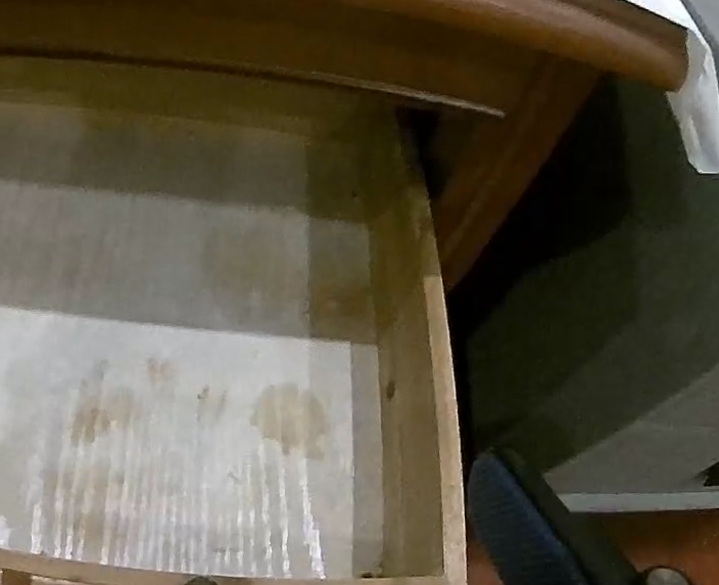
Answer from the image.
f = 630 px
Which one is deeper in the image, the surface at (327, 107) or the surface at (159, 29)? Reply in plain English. I'd go with the surface at (327, 107).
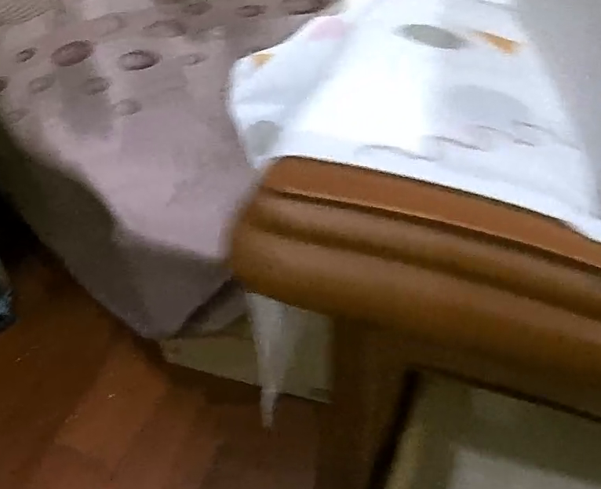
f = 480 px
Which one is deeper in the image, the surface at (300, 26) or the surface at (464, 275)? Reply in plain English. I'd go with the surface at (300, 26).
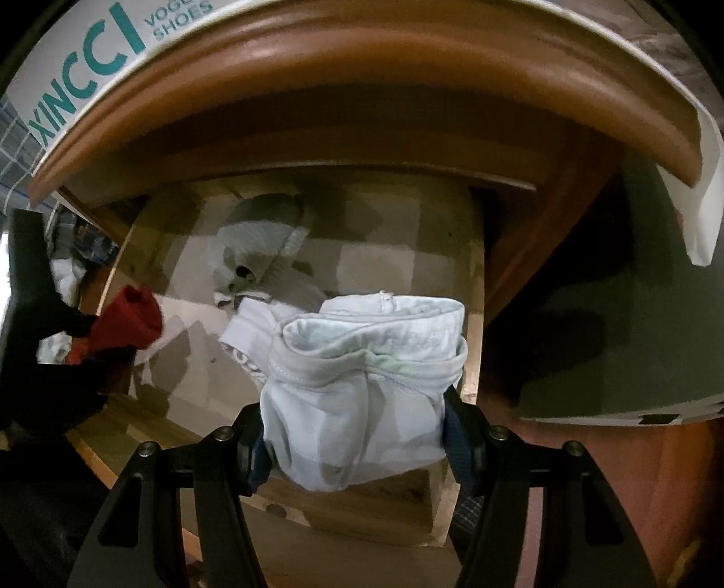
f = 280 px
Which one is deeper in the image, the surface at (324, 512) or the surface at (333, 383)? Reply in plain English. I'd go with the surface at (324, 512).
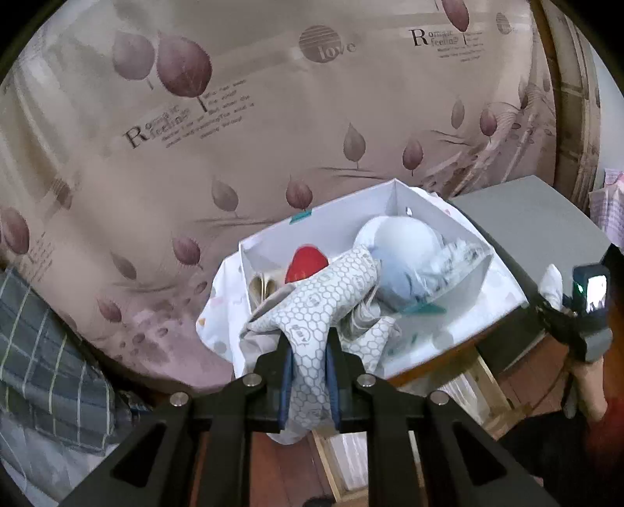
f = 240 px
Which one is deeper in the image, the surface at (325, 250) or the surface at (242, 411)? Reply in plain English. I'd go with the surface at (325, 250).
